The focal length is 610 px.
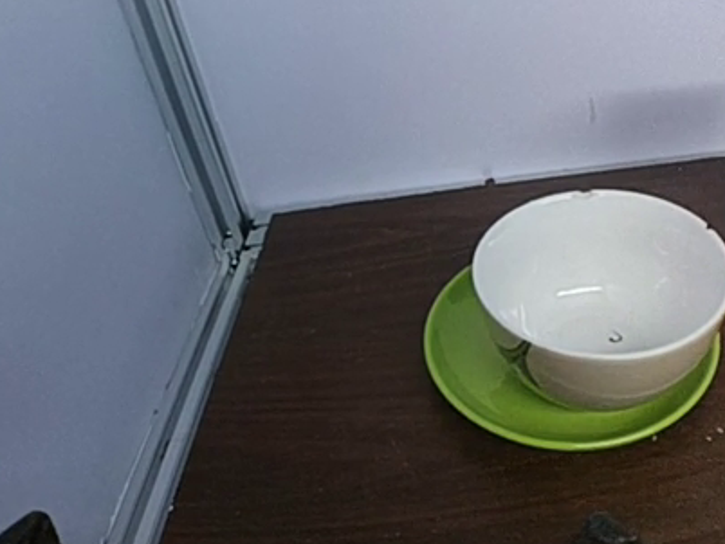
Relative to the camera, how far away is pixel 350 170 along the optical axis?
496 millimetres

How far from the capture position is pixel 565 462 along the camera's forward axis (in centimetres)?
25.2

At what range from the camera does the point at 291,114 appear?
471 millimetres

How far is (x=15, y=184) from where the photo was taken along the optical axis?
0.27 meters

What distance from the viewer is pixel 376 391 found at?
31.2 centimetres

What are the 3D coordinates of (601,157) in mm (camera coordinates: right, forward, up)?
(198, 467, 92)

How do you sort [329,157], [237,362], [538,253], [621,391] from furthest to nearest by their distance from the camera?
[329,157] → [237,362] → [538,253] → [621,391]

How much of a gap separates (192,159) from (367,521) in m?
0.33

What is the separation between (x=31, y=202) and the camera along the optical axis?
0.923ft

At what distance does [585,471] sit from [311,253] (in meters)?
0.25

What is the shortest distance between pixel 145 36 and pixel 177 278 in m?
0.19

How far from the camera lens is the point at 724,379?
263 mm

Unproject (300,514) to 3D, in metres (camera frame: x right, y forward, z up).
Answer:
(-0.027, 0.258, -0.110)

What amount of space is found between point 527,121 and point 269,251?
0.740 ft

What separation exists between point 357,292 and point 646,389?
201 millimetres

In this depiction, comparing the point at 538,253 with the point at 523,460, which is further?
the point at 538,253

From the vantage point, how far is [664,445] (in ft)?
0.80

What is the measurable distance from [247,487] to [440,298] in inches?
5.63

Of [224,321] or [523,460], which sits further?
[224,321]

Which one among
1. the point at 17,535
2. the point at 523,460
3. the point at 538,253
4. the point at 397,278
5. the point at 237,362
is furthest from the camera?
the point at 397,278

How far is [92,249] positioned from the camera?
0.34 metres

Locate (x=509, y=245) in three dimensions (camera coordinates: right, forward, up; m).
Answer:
(0.071, 0.287, 0.012)

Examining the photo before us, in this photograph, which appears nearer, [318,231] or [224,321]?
[224,321]
